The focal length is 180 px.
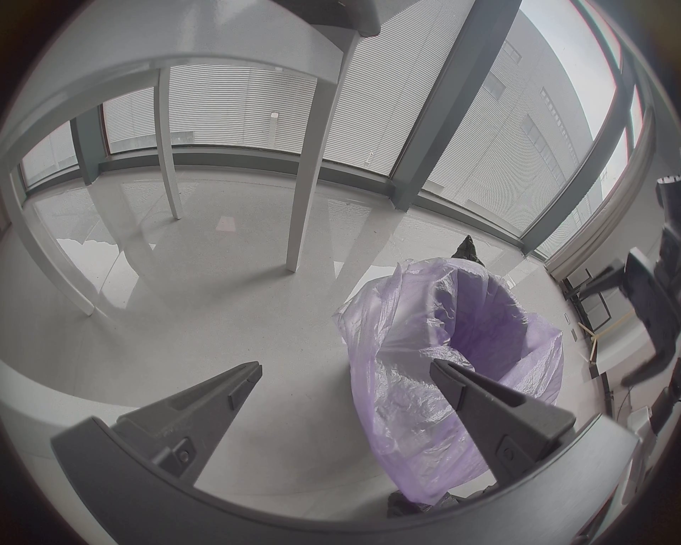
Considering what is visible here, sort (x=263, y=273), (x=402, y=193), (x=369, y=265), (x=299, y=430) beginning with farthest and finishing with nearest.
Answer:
(x=402, y=193)
(x=369, y=265)
(x=263, y=273)
(x=299, y=430)

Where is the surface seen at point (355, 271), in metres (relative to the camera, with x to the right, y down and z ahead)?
(0.035, -0.003, 0.475)

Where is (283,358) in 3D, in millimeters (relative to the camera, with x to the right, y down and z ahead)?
(-105, 152, 299)

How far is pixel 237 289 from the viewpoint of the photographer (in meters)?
0.346

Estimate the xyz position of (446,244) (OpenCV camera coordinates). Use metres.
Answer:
(0.456, -0.125, 0.733)

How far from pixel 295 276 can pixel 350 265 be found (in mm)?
150

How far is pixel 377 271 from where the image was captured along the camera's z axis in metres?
0.499

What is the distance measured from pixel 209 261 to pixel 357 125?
69.9 cm

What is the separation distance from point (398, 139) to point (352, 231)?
1.582 feet

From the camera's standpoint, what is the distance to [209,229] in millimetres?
406

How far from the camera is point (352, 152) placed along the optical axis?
693 mm

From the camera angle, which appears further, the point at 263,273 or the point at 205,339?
the point at 263,273

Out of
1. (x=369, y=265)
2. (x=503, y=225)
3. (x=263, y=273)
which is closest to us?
(x=263, y=273)

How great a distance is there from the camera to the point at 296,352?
0.312 meters

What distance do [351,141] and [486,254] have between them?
0.886m

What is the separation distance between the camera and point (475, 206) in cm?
95.2

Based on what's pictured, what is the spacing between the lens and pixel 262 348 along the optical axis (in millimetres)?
297

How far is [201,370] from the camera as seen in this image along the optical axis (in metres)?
0.236

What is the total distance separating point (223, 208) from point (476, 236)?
1.246 meters

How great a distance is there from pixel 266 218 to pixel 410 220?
22.73 inches

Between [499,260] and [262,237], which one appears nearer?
[262,237]

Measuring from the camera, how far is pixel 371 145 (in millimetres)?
669

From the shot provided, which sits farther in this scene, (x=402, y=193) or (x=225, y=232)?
(x=402, y=193)
